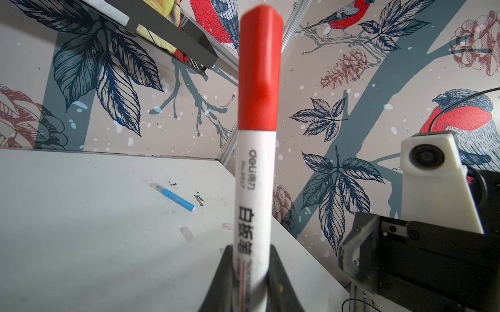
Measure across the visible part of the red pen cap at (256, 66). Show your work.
Real span ~ 1.4 cm
Endpoints: (239, 66), (279, 68)
Span in pixels = sqrt((279 - 239)**2 + (68 - 66)**2) = 40 px
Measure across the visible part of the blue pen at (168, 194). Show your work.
Real span ~ 14.0 cm
Endpoints: (151, 184), (194, 209)
Span in pixels = sqrt((194 - 151)**2 + (209 - 184)**2) = 50 px
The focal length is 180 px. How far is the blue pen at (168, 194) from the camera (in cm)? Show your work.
Depth = focal length * real span / span in pixels = 180 * 14.0 / 50 = 50.4 cm
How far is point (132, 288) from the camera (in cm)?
27.8
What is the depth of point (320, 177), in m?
0.690
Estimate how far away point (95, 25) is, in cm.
40.0
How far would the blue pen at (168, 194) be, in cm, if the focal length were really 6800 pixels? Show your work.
Depth = focal length * real span / span in pixels = 6800 * 14.0 / 50 = 1904.0 cm
